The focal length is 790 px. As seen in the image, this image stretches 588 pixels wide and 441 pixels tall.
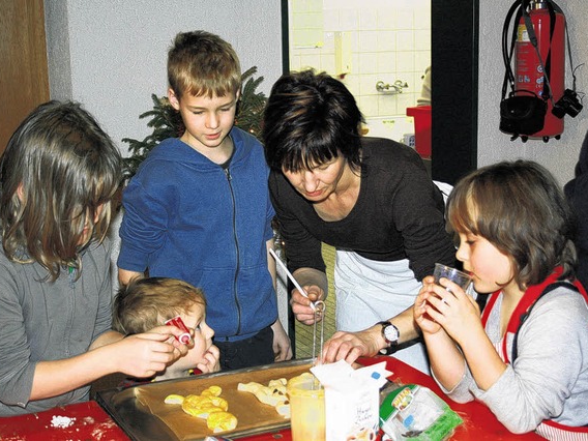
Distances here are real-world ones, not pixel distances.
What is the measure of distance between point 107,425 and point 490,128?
2812 mm

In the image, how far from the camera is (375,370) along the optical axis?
155 centimetres

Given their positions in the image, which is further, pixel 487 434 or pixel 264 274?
pixel 264 274

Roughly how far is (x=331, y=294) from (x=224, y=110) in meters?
3.34

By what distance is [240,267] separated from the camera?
8.76ft

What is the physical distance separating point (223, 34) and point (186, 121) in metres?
1.53

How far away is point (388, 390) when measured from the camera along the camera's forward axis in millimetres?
1824

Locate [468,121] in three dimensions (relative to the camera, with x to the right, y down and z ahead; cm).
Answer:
(88, -50, 397)

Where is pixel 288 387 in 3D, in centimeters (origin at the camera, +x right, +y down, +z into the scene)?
(-1, 35, 167)

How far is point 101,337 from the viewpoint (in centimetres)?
215

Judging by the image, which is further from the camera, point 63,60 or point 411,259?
point 63,60

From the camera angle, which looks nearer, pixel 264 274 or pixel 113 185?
pixel 113 185

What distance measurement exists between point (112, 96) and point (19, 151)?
2.00m

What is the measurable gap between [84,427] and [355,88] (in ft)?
20.1

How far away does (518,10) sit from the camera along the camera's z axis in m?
3.78

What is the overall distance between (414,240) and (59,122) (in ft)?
3.27

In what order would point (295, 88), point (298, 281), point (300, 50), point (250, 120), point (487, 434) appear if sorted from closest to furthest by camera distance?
point (487, 434) < point (295, 88) < point (298, 281) < point (250, 120) < point (300, 50)

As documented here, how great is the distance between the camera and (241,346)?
2.73m

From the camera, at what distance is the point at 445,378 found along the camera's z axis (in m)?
1.85

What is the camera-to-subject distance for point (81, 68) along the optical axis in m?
3.73

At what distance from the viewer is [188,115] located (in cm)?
250

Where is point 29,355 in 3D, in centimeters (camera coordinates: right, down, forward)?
(-63, 32, 189)

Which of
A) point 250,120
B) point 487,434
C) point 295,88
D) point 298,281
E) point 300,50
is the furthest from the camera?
point 300,50
